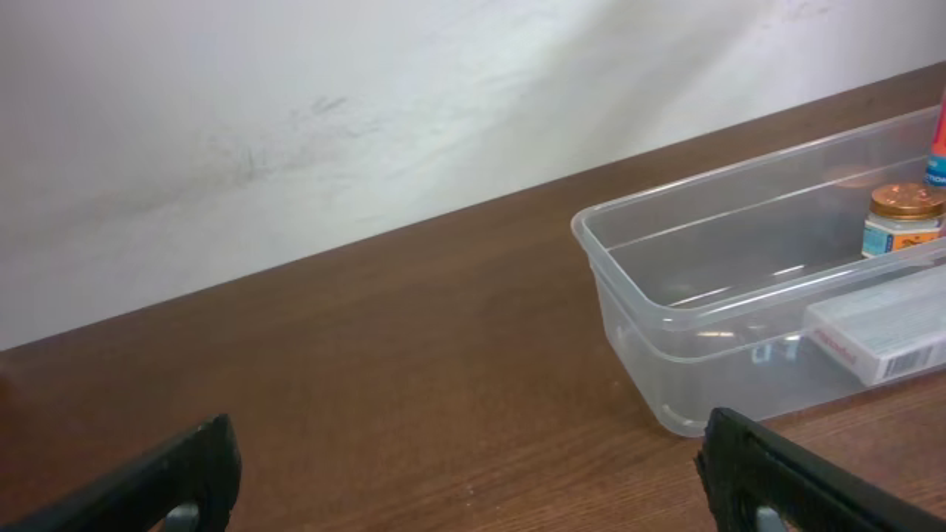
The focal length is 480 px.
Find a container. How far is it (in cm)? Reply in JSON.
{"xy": [725, 249], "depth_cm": 34.8}
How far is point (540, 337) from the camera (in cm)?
37.9
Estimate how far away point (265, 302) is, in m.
0.548
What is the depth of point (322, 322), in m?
0.478
